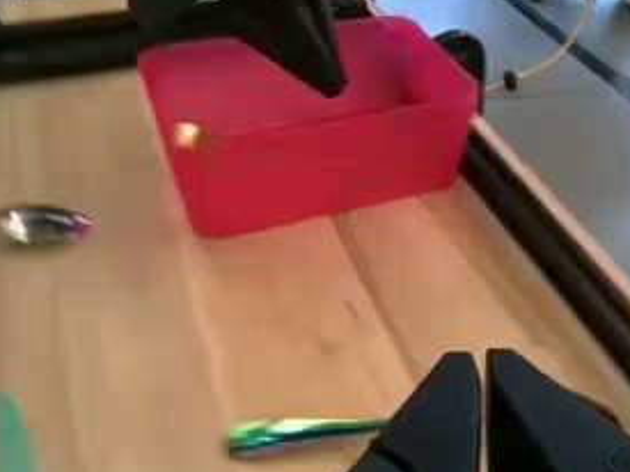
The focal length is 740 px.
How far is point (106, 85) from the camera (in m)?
0.559
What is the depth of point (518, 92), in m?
2.368
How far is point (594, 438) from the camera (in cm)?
7.5
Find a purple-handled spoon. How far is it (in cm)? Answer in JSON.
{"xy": [35, 227], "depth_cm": 41.8}
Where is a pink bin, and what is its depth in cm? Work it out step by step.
Position in the image: (298, 154)
Opposite edges: (165, 147), (477, 84)
Apparent span = √((477 − 165)² + (147 − 84)²) = 318 px
True span ≈ 18.1 cm
Depth = focal length × true span ÷ apparent span = 740 × 18.1 ÷ 318 = 42.1 cm
